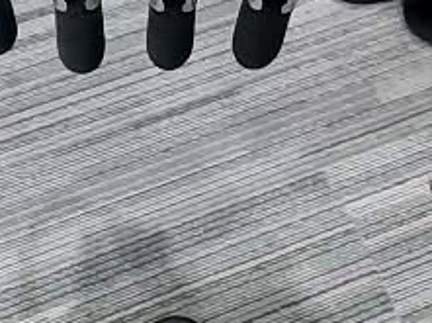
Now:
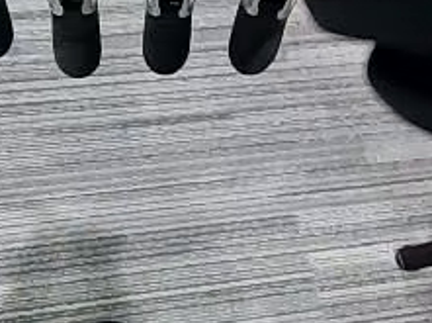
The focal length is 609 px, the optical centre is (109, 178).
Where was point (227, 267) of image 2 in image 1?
[269, 237]
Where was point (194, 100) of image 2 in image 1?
[198, 85]
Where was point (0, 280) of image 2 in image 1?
[56, 302]
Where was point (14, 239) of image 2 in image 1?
[60, 260]
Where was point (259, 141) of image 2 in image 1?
[270, 109]
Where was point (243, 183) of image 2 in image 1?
[264, 152]
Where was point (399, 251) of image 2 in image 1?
out of view
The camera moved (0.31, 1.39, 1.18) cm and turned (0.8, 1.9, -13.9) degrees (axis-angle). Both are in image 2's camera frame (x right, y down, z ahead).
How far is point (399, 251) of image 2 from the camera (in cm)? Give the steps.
Match in image 1: out of view, so can't triangulate
Depth ≈ 60.5 cm
